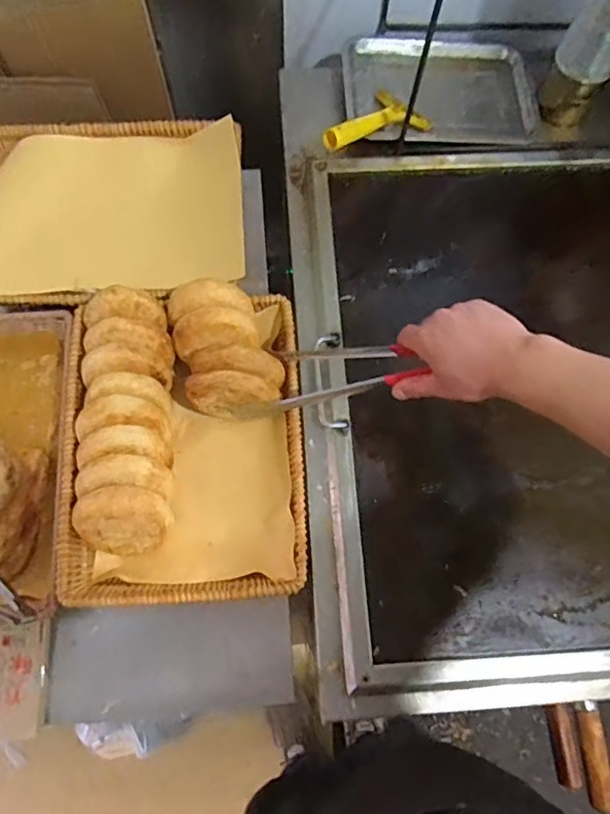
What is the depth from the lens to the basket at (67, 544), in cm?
71.5
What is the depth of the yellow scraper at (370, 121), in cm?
83.0
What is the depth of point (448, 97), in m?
0.858
